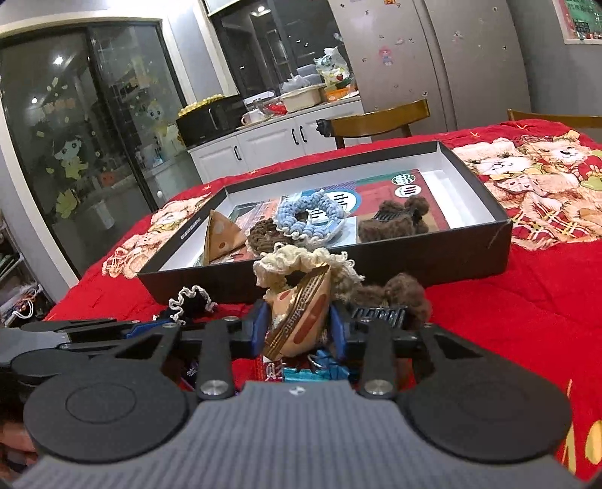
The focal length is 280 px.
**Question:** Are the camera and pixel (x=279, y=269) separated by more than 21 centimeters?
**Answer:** No.

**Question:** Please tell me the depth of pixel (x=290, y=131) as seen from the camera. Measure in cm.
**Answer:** 174.5

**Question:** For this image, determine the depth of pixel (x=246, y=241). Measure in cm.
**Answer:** 30.0

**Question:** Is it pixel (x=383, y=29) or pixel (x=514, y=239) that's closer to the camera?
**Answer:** pixel (x=514, y=239)

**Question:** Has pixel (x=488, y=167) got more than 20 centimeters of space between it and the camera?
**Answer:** Yes.

